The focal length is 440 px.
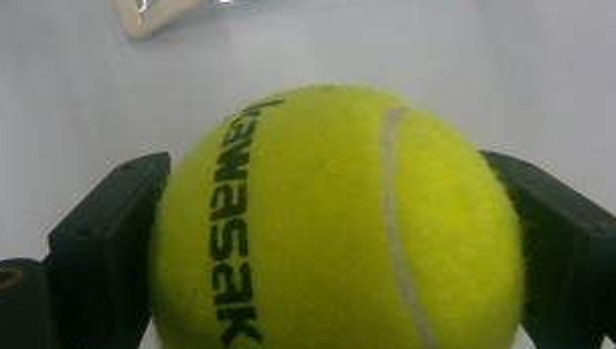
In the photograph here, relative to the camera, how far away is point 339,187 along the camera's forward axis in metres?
0.065

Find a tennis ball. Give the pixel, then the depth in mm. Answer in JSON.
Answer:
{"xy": [331, 256], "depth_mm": 62}

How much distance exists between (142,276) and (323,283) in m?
0.040

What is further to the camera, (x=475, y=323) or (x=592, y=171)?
(x=592, y=171)

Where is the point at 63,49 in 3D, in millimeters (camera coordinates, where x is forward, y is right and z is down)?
(223, -126, -64)

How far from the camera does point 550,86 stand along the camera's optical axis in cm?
22.7

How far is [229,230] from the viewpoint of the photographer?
6.6 centimetres

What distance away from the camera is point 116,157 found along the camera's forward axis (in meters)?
0.219

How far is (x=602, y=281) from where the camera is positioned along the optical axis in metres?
0.075

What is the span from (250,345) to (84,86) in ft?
0.670

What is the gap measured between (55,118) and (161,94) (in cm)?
5.6

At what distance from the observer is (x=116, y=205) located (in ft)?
0.254

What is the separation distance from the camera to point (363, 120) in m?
0.072

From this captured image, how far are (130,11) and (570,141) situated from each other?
228 millimetres

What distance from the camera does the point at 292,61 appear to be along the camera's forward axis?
22.5 cm

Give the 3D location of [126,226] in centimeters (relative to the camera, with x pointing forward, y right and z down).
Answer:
(7.6, -3.2, 0.9)

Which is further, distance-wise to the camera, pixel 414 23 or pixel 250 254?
pixel 414 23

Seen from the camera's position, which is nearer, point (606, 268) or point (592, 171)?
point (606, 268)
